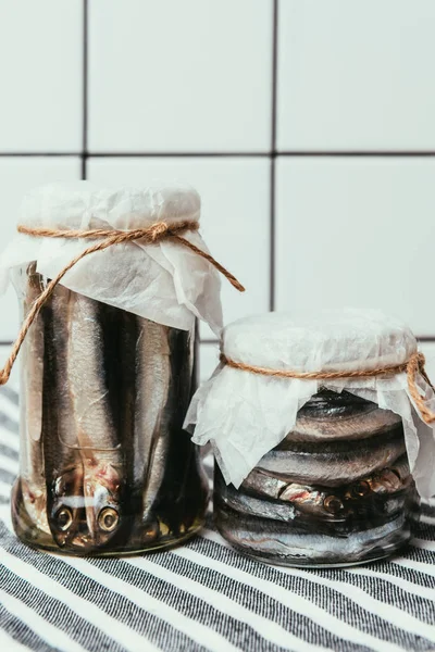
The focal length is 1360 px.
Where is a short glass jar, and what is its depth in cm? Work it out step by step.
Position in the image: (317, 437)
Opposite edges: (306, 313), (325, 565)
Size in the image = √((325 - 306)² + (565 - 313)²) = 253 px
Physical size ≈ 11.9 cm
Distance from the camera = focal length · physical size / size in the image = 1360 · 11.9 / 253 = 64.0 cm
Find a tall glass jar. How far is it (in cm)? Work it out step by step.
Position in the image: (103, 429)
Opposite edges: (84, 297), (123, 551)
Size in the image = √((123 - 84)² + (551 - 297)²) = 257 px
Physical size ≈ 12.4 cm
Distance from the camera = focal length · physical size / size in the image = 1360 · 12.4 / 257 = 65.6 cm
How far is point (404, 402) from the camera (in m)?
0.642
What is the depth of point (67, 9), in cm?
93.7
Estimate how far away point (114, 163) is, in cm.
95.0
